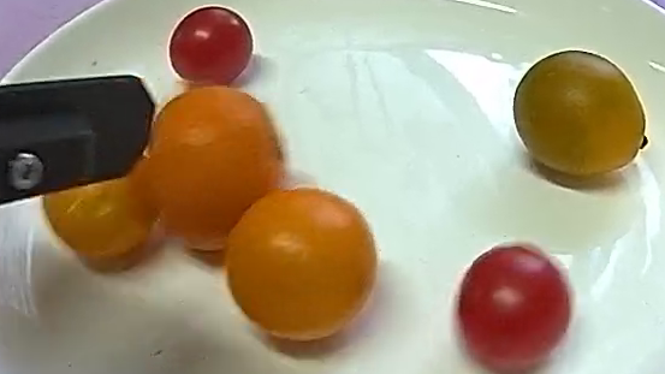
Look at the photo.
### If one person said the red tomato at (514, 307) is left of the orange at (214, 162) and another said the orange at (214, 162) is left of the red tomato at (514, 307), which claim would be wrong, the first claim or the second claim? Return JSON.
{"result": "the first claim"}

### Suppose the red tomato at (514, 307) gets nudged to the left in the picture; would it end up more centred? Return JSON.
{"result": "yes"}

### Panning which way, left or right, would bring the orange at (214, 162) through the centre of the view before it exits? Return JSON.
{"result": "left"}

